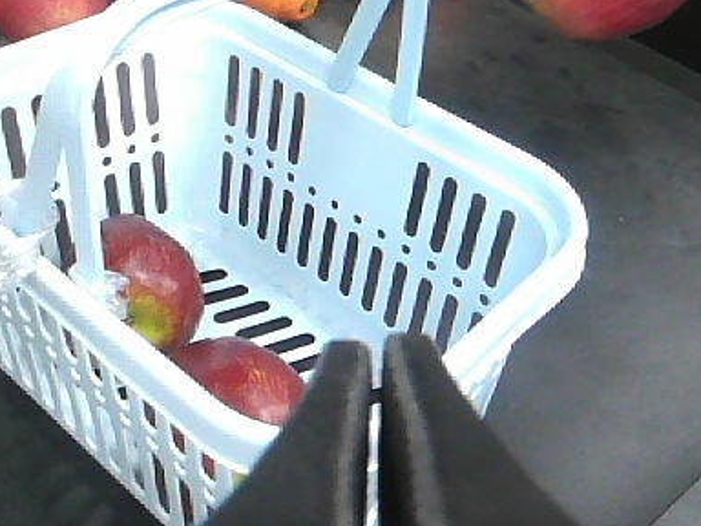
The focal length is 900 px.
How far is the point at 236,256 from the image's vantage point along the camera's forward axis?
0.56 m

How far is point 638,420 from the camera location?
1.609 feet

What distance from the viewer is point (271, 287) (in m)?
0.54

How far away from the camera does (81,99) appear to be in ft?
0.91

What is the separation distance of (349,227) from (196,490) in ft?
0.57

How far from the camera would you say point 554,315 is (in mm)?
544

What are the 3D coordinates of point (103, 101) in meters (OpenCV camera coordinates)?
(-0.133, -0.087, 0.483)

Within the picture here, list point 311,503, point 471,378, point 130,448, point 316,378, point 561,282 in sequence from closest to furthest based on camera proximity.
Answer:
point 311,503, point 316,378, point 471,378, point 561,282, point 130,448

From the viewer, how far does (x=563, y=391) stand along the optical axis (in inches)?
19.76

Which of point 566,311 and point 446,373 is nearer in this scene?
point 446,373

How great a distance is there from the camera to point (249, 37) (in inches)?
18.86

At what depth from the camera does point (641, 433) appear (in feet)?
1.59

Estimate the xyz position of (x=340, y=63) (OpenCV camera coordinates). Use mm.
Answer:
(-5, -98, 437)

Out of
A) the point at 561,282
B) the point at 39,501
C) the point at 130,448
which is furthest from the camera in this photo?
the point at 39,501

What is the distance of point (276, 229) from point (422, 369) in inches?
16.85

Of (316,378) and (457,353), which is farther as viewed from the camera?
(457,353)

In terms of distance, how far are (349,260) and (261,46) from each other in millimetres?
128

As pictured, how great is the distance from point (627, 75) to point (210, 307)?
0.44 meters

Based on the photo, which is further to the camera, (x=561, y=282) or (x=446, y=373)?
(x=561, y=282)

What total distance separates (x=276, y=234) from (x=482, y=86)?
0.28 m

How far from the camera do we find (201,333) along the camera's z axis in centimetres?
51.3

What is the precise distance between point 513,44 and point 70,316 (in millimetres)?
573

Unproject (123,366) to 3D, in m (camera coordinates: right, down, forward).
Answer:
(-0.075, 0.034, 0.307)
